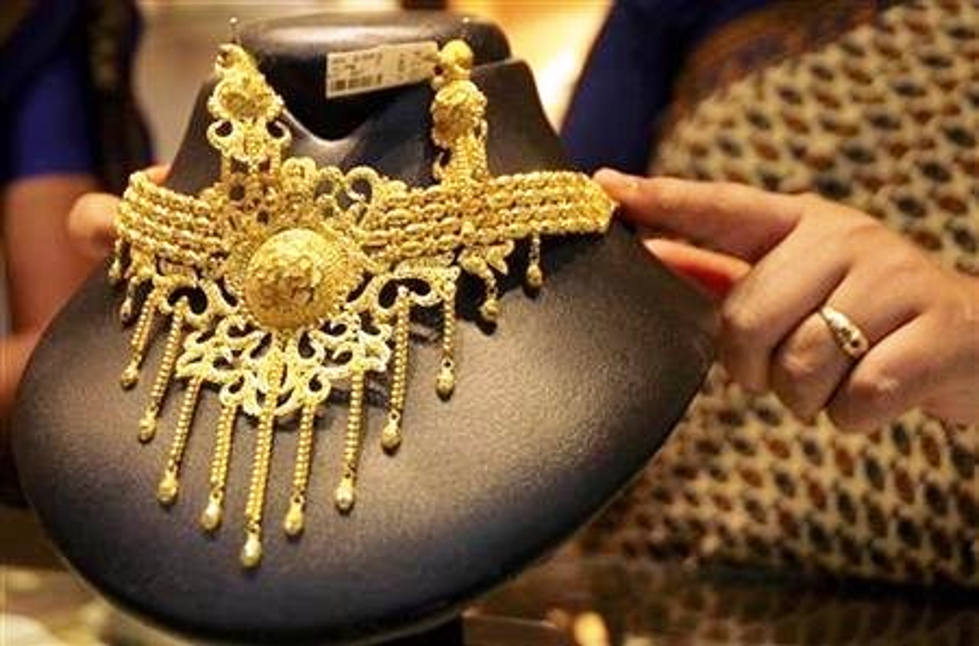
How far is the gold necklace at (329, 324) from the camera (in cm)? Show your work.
Opposite edges: (471, 69), (137, 437)
Physical size ≈ 13.8 cm
Apparent size = √((471 − 137)² + (437 − 69)²) = 497 px
Focal length ≈ 1680 px
Distance from the camera = focal length × physical size ÷ apparent size = 1680 × 13.8 ÷ 497 = 46.6 cm
